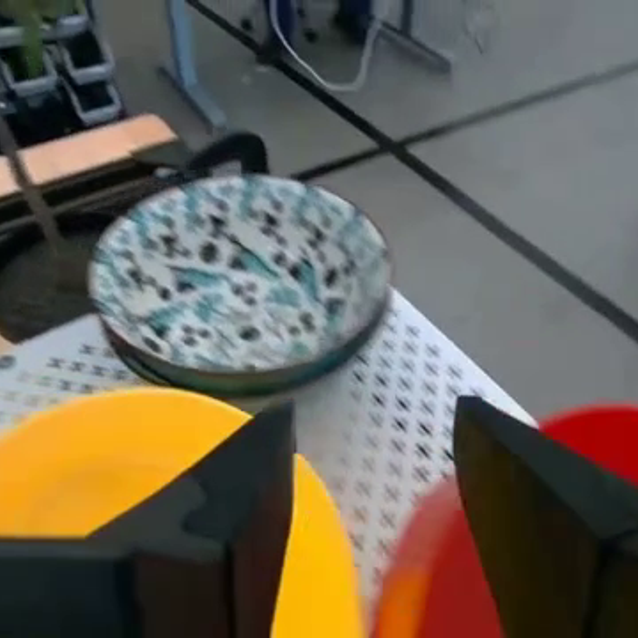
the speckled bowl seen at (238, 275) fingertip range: 0.186 m
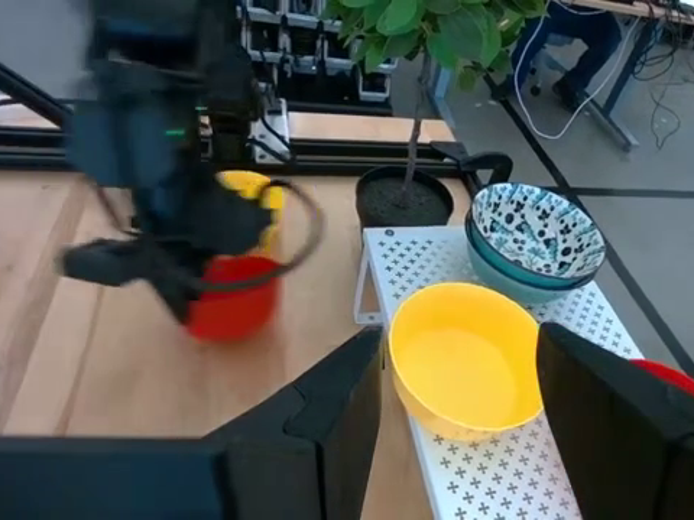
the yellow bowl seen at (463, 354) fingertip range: 0.265 m
